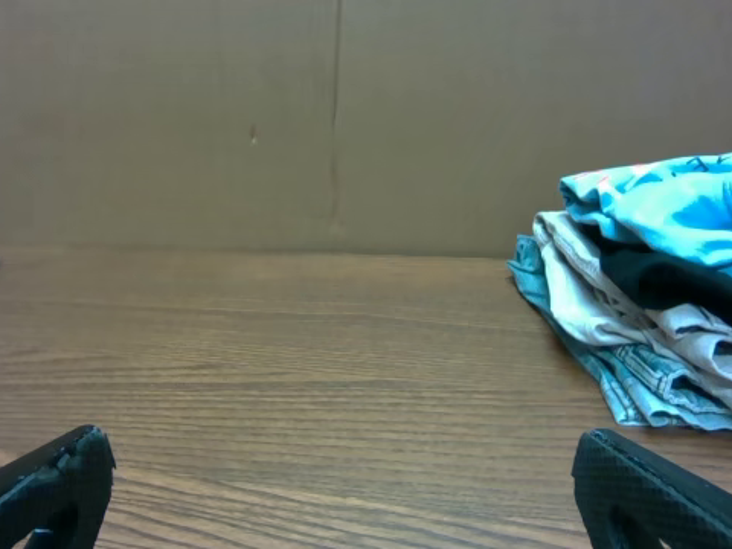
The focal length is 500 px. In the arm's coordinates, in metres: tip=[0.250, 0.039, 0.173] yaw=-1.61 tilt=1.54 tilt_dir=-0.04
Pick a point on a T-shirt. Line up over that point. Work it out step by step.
T-shirt: at (712, 206)
Going straight down, the gripper lands: below the image
Offset right in the image: about 0.235 m
Offset up in the image: about 0.234 m
Image right, in the arm's axes = (cos(yaw), sin(yaw)) = (cos(-1.61), sin(-1.61)) = (-0.039, -0.999)
Image up, in the arm's axes = (-sin(yaw), cos(yaw)) = (0.999, -0.039)
Move = offset right * image right + offset up * image up = 0.235 * (-0.039, -0.999) + 0.234 * (0.999, -0.039) = (0.225, -0.244) m
Goal = tip + move = (0.250, 0.039) + (0.225, -0.244) = (0.475, -0.205) m
Distance to move = sqrt(0.225^2 + (-0.244)^2) = 0.332 m
Lined up before moving (within 0.02 m)? 0.332 >= 0.02, so no
